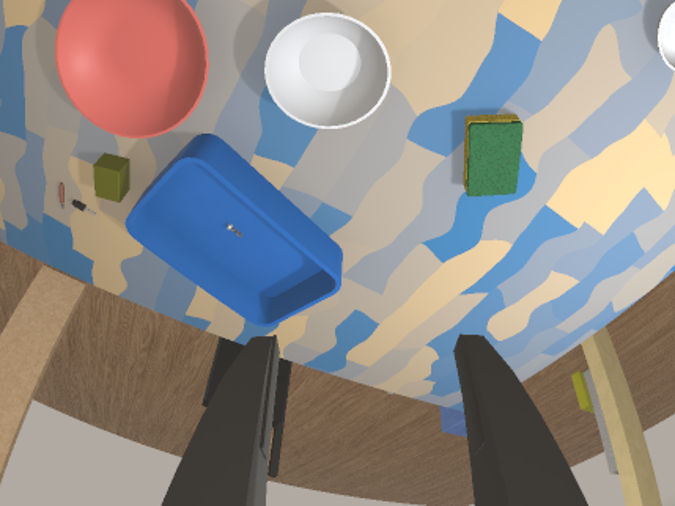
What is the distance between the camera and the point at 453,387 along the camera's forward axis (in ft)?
2.548

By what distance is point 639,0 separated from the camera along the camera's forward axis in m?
0.282

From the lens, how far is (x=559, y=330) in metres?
0.641

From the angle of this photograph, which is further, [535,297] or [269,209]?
[535,297]

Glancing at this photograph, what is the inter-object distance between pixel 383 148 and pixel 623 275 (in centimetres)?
44.2

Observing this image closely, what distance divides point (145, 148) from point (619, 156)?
22.26 inches

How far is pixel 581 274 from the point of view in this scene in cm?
54.5

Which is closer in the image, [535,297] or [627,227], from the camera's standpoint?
[627,227]

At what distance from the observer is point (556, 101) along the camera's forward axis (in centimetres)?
37.5

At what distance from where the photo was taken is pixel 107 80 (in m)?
0.371

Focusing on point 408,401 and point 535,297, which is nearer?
point 535,297

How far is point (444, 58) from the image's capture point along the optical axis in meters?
0.359

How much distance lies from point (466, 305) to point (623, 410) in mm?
1502

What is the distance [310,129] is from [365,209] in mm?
121

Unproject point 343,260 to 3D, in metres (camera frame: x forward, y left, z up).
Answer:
(0.549, -0.008, -0.009)

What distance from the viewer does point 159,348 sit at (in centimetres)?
233.0

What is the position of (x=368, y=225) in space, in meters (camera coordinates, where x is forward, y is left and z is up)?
(0.507, -0.039, 0.034)
